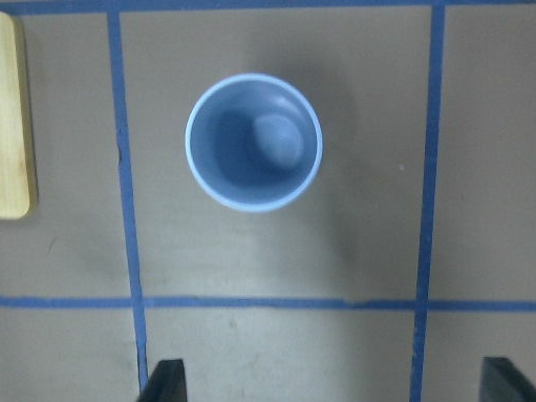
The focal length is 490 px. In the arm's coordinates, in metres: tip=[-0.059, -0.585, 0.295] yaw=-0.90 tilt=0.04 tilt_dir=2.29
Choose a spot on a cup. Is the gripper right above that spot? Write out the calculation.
Cup: at (254, 141)
Where the gripper would land: (331, 235)
Offset right in the image: about -0.059 m
Offset up in the image: about 0.076 m
Image right, in the arm's axes = (cos(yaw), sin(yaw)) = (cos(-0.90), sin(-0.90)) = (0.622, -0.783)
Image up, in the arm's axes = (-sin(yaw), cos(yaw)) = (0.783, 0.622)
Move = offset right * image right + offset up * image up = -0.059 * (0.622, -0.783) + 0.076 * (0.783, 0.622) = (0.023, 0.093) m
New position = tip + move = (-0.059, -0.585) + (0.023, 0.093) = (-0.036, -0.492) m
Distance to move = sqrt(0.023^2 + 0.093^2) = 0.096 m
Lined up (within 0.02 m)? 0.096 >= 0.02, so no
